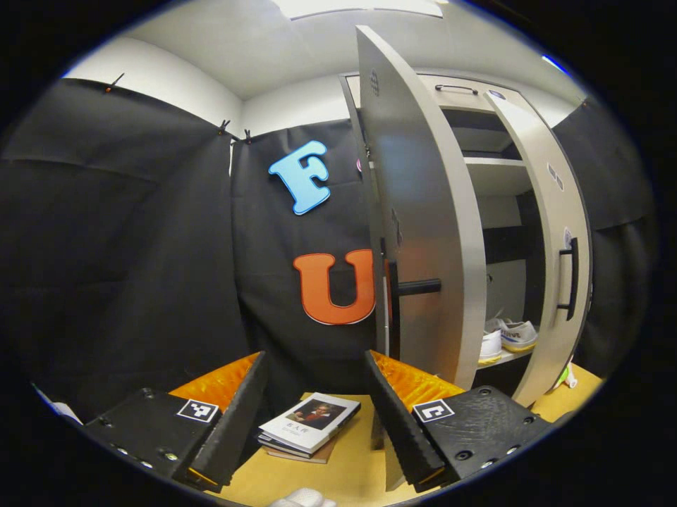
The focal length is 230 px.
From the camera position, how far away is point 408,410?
70 millimetres

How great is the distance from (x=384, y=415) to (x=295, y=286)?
0.74 metres

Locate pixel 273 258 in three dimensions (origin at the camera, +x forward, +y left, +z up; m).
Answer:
(0.808, 0.241, -0.022)

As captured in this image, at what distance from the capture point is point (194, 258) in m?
0.62

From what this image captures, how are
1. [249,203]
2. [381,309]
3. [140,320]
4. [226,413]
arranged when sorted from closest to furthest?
[226,413]
[381,309]
[140,320]
[249,203]

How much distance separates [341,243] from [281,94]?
147.6 centimetres

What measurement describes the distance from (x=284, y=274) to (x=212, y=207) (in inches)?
15.51

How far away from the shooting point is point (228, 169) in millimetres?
802

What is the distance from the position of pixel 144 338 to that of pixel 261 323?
0.45 meters

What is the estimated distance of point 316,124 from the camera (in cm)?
85.7

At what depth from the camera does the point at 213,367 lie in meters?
0.57

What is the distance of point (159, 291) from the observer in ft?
1.61

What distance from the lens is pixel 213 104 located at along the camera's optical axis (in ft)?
3.39

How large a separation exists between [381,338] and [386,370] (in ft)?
0.77

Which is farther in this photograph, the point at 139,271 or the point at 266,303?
the point at 266,303

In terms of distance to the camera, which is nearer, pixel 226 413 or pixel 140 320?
pixel 226 413

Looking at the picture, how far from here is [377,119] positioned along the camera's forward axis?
0.824ft

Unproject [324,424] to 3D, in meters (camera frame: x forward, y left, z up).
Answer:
(0.446, 0.027, -0.529)

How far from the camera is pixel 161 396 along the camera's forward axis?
5.5cm

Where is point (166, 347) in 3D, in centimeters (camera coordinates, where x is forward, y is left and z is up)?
(45.6, 49.1, -30.9)

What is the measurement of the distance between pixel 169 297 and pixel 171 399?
2.057 feet

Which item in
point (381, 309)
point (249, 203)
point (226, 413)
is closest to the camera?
point (226, 413)

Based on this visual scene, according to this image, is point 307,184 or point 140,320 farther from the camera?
point 307,184
